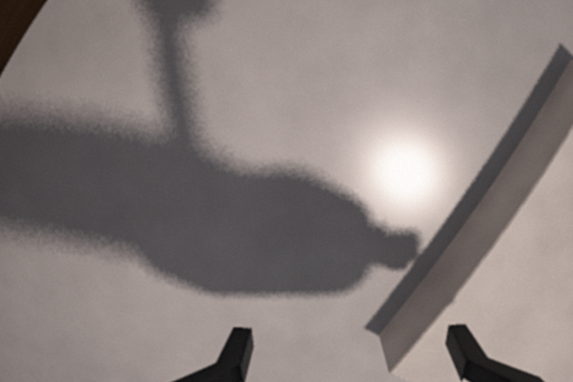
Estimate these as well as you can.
Q1. What is the distance that the fingertips are from the box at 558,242?
A1. 10.7 cm.

Q2. What is the up/down distance the TCP must travel in the tool frame to align with the point at 113,10?
A2. Up by 14.2 cm.

Q3. To aim the TCP right at the point at 401,188, is that up or down in the image?
A3. Up.

Q4. How far left or right should I steer the arm to line up with the point at 113,10?
A4. Left by 11.6 cm.

Q5. From the wrist camera, does the point at 401,188 show up left or right of the gripper?
A5. Right.

Q6. Say the depth of the point at 113,10.
A6. 16.4 cm.

